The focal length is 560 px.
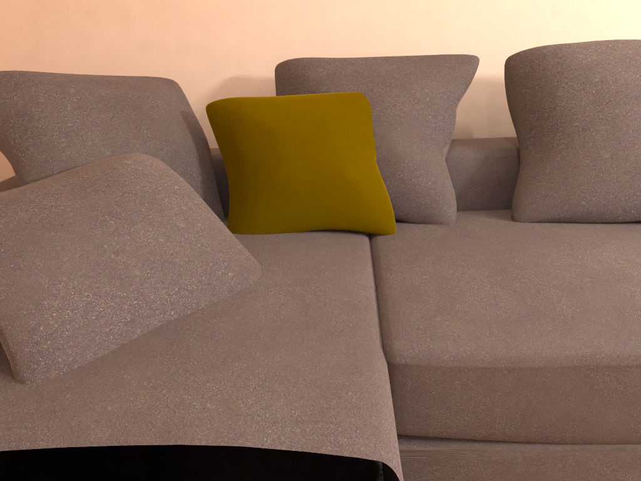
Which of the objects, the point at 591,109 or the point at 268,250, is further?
the point at 591,109

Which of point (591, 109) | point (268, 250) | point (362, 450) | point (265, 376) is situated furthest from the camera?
point (591, 109)

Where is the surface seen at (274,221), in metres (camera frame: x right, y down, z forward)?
(-0.15, -0.06, 1.77)

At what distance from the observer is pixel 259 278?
4.73 feet

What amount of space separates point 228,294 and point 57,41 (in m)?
1.67

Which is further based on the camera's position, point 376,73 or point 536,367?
point 376,73

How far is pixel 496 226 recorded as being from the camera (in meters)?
1.81

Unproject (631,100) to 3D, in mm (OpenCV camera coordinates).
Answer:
(966, -434, 1721)

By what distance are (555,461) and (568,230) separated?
0.75 meters

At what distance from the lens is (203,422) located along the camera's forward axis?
91cm

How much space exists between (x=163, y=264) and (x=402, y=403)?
0.62 meters

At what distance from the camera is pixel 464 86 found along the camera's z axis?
6.48 feet

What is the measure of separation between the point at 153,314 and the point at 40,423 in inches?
13.4

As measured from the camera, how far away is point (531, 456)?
1.24 meters

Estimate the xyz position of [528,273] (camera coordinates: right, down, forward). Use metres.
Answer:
(0.53, 0.08, 1.41)

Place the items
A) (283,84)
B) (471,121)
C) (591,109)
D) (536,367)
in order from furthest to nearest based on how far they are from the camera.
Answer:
(471,121)
(283,84)
(591,109)
(536,367)

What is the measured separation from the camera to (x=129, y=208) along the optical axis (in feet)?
4.24

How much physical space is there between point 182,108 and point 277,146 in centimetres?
48

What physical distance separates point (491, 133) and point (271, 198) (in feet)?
3.81

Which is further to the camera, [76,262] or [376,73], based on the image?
[376,73]

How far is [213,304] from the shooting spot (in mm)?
1311

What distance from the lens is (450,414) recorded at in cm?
120

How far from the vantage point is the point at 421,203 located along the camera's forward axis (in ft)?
6.14
